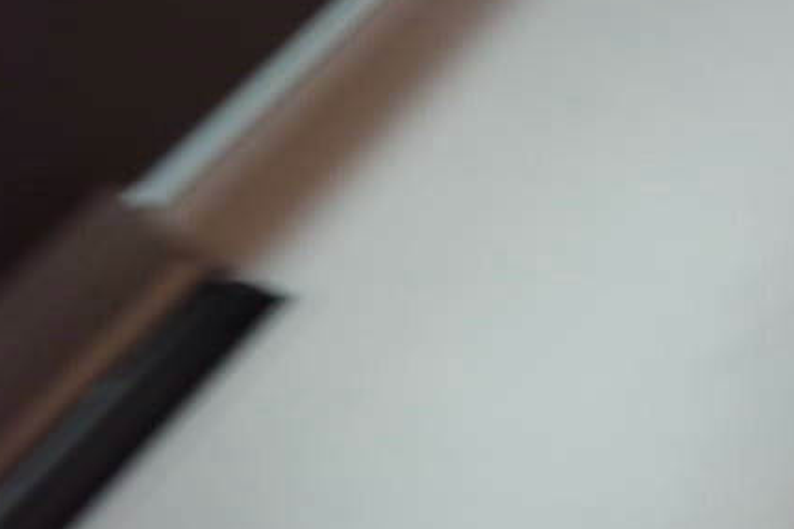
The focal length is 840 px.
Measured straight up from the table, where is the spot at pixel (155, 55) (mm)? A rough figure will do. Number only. 81
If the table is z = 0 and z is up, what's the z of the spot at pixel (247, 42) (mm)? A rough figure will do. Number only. 50
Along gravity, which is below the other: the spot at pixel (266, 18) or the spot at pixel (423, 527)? spot at pixel (423, 527)
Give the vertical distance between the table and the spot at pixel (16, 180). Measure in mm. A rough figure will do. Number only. 77
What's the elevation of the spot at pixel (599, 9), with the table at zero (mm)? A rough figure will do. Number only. 0
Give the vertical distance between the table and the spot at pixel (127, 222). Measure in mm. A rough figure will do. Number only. 36
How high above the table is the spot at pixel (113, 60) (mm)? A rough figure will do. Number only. 94
